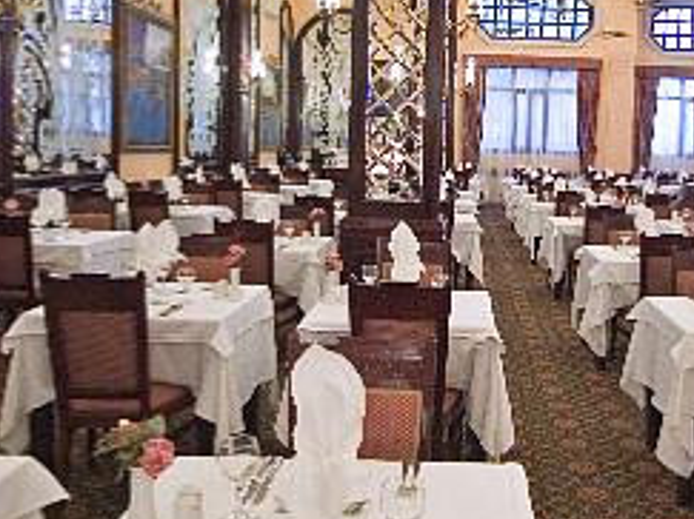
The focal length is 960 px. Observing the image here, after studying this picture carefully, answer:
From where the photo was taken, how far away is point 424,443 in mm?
2813

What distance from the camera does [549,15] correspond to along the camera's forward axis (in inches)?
815

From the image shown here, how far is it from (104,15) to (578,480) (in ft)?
25.2

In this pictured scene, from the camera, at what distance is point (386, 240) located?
602 cm

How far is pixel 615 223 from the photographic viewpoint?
7749mm

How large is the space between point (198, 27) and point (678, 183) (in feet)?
28.1

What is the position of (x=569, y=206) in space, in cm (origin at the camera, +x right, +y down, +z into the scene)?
(242, -57, 1015)

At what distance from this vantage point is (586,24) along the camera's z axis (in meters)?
20.4

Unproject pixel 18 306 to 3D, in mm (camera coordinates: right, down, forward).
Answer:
(-2004, 278, 6370)

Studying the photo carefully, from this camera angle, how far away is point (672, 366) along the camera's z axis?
4269mm

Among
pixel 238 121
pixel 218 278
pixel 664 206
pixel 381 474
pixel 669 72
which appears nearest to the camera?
pixel 381 474

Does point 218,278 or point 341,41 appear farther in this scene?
point 341,41

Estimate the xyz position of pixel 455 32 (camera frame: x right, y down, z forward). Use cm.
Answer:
(140, -289, 1201)

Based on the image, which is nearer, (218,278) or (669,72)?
(218,278)

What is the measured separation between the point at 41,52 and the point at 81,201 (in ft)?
5.87

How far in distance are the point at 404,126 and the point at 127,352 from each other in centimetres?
276

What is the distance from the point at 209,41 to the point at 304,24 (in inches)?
248

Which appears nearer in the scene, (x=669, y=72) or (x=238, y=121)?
(x=238, y=121)

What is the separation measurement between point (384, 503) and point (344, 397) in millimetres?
234

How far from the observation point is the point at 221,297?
15.5 ft

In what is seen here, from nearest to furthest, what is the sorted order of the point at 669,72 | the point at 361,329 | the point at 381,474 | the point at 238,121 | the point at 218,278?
1. the point at 381,474
2. the point at 361,329
3. the point at 218,278
4. the point at 238,121
5. the point at 669,72

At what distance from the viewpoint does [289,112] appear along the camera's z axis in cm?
1954

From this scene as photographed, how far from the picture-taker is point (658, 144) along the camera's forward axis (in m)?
21.1
